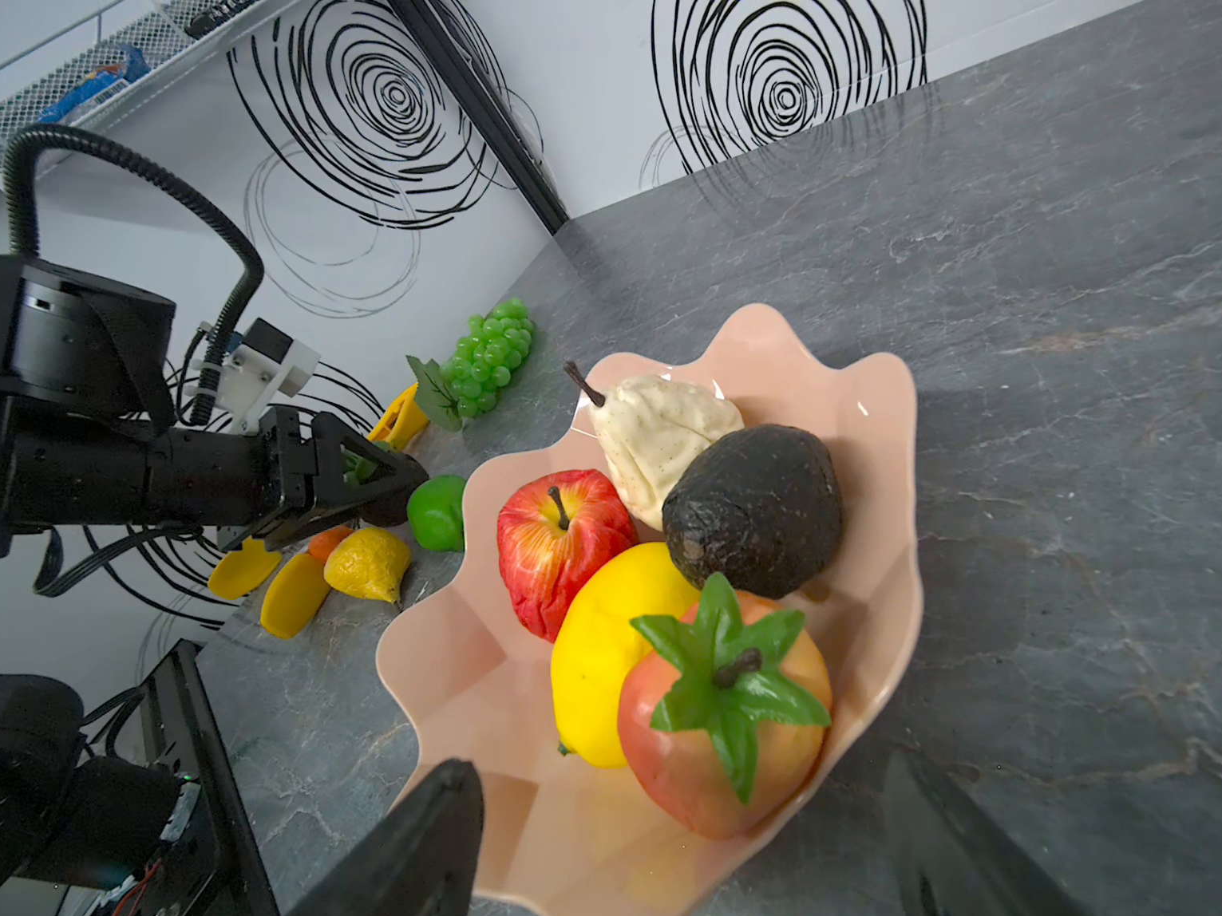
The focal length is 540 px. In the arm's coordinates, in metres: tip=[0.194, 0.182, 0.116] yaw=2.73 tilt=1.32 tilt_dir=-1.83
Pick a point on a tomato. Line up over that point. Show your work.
Tomato: pixel (720, 712)
Going straight down, the gripper lands at: (862, 901)
Offset right in the image: about -0.003 m
Offset up in the image: about 0.021 m
Image right, in the arm's axes = (cos(yaw), sin(yaw)) = (cos(2.73), sin(2.73)) = (-0.916, 0.400)
Image up, in the arm's axes = (-sin(yaw), cos(yaw)) = (-0.400, -0.916)
Move = offset right * image right + offset up * image up = -0.003 * (-0.916, 0.400) + 0.021 * (-0.400, -0.916) = (-0.006, -0.020) m
Goal = tip + move = (0.194, 0.182) + (-0.006, -0.020) = (0.188, 0.162) m
Length of the move = sqrt((-0.006)^2 + (-0.020)^2) = 0.021 m
Lined up to begin with (within 0.02 m)? 0.021 >= 0.02, so no
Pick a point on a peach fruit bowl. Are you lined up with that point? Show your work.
Peach fruit bowl: pixel (463, 663)
Going straight down, the gripper lands at: (862, 901)
Offset right in the image: about -0.156 m
Offset up in the image: about 0.095 m
Image right, in the arm's axes = (cos(yaw), sin(yaw)) = (cos(2.73), sin(2.73)) = (-0.916, 0.400)
Image up, in the arm's axes = (-sin(yaw), cos(yaw)) = (-0.400, -0.916)
Move = offset right * image right + offset up * image up = -0.156 * (-0.916, 0.400) + 0.095 * (-0.400, -0.916) = (0.105, -0.149) m
Goal = tip + move = (0.194, 0.182) + (0.105, -0.149) = (0.299, 0.033) m
Length of the move = sqrt(0.105^2 + (-0.149)^2) = 0.182 m
Lined up (within 0.02 m)? 0.182 >= 0.02, so no
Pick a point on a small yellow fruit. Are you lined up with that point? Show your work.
Small yellow fruit: pixel (367, 563)
Going straight down, the gripper lands at: (862, 901)
Offset right in the image: about -0.307 m
Offset up in the image: about 0.214 m
Image right, in the arm's axes = (cos(yaw), sin(yaw)) = (cos(2.73), sin(2.73)) = (-0.916, 0.400)
Image up, in the arm's axes = (-sin(yaw), cos(yaw)) = (-0.400, -0.916)
Move = offset right * image right + offset up * image up = -0.307 * (-0.916, 0.400) + 0.214 * (-0.400, -0.916) = (0.196, -0.319) m
Goal = tip + move = (0.194, 0.182) + (0.196, -0.319) = (0.390, -0.137) m
Length of the move = sqrt(0.196^2 + (-0.319)^2) = 0.374 m
Lined up (within 0.02 m)? 0.374 >= 0.02, so no
